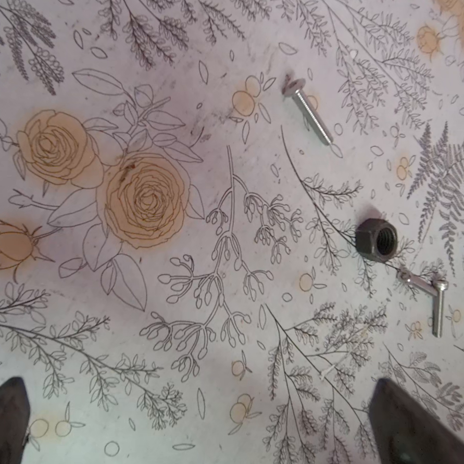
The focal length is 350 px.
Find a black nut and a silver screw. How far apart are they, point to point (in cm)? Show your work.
Black nut: pixel (377, 239), depth ~ 20.3 cm
Silver screw: pixel (293, 85), depth ~ 18.1 cm
Gap across the image ~ 9.4 cm
Depth gap = 20.3 - 18.1 = 2.2 cm
Distance = sqrt(gap across the image**2 + depth gap**2) = sqrt(9.4**2 + 2.2**2) = 9.7 cm
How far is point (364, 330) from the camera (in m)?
0.204
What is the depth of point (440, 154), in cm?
23.1
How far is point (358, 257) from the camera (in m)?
0.202
